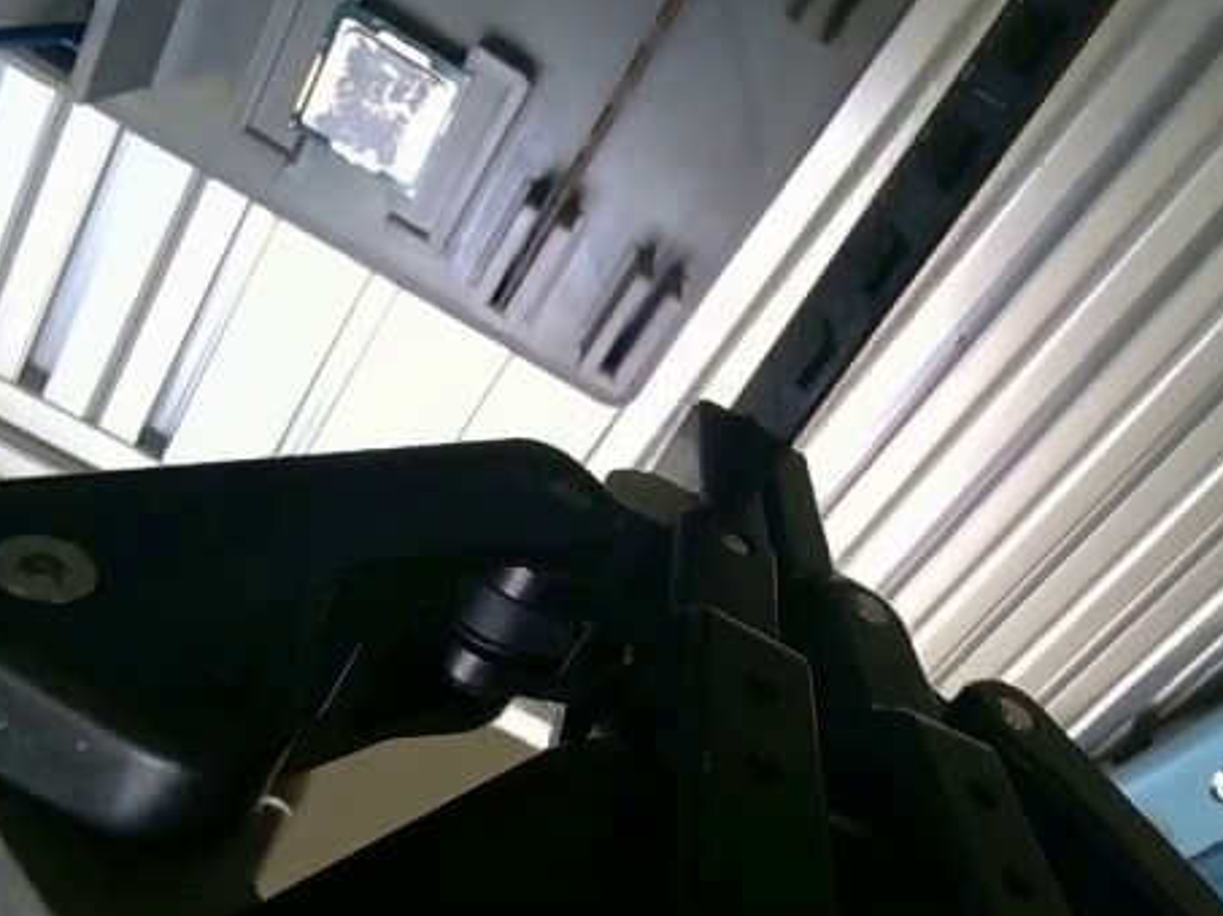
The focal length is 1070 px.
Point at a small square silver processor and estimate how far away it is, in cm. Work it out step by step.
Position in the image: (379, 95)
Edge pixels: (316, 67), (441, 132)
Apparent span = √((441 − 316)² + (132 − 67)²) = 141 px
Real span ≈ 3.5 cm
Depth = focal length × real span ÷ apparent span = 1070 × 3.5 ÷ 141 = 26.6 cm
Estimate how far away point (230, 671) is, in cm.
7.3
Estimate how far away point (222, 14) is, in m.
0.278
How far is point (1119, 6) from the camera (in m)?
0.288
